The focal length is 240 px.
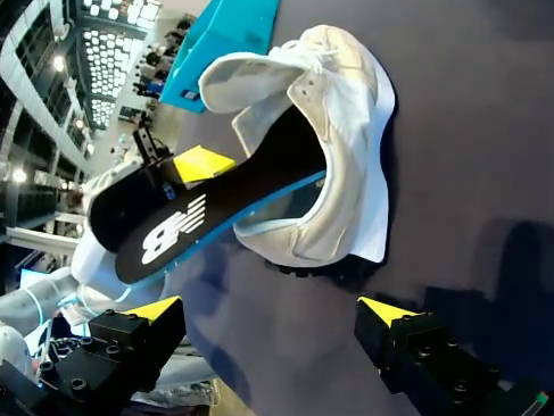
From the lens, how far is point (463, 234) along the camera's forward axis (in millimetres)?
145

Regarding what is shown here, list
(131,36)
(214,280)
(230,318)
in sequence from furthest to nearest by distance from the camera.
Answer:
(131,36) → (214,280) → (230,318)

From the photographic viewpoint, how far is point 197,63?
1.447 feet

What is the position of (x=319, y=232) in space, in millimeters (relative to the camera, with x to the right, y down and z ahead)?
(28, 16, 159)

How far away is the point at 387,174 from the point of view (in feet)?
0.684

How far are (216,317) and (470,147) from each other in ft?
1.501

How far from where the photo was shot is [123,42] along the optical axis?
464.0 centimetres

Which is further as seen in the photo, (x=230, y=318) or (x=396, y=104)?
(x=230, y=318)

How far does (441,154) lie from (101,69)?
8438 mm

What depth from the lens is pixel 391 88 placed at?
0.648ft

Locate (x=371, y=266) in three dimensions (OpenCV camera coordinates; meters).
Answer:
(0.088, 0.054, 0.206)

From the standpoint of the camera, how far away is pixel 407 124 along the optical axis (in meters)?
0.195

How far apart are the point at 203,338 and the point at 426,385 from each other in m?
0.502

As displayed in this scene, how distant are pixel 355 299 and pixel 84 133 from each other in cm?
876.7

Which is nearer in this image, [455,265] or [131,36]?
[455,265]

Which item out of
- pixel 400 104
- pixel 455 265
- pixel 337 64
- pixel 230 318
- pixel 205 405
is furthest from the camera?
pixel 205 405

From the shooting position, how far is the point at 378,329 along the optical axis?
0.269ft

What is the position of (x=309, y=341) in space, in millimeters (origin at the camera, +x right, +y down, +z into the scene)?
(38, 151, 239)

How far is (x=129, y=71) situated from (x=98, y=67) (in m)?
1.117

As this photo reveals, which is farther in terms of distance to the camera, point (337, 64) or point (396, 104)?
point (396, 104)

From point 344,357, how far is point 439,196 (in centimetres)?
17.8

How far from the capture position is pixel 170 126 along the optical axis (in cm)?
441.0

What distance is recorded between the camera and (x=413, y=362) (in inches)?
2.03
